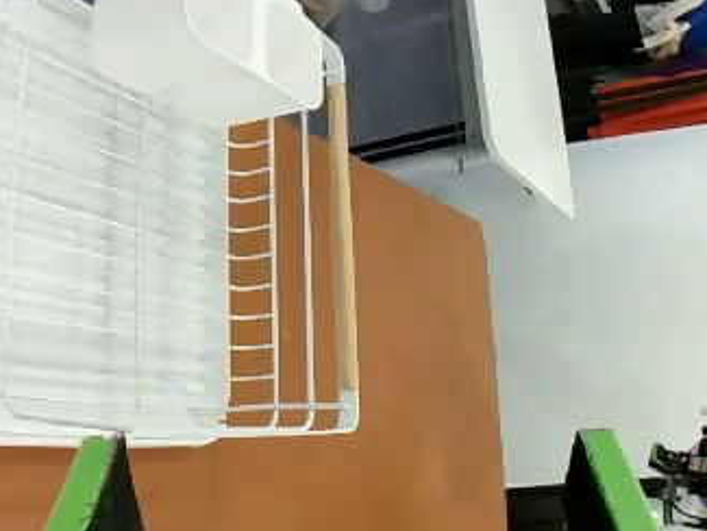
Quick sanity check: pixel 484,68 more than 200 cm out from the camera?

no

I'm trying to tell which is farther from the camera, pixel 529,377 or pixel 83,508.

pixel 529,377

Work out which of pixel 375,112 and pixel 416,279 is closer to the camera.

pixel 416,279

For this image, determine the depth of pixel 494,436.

119.5 cm

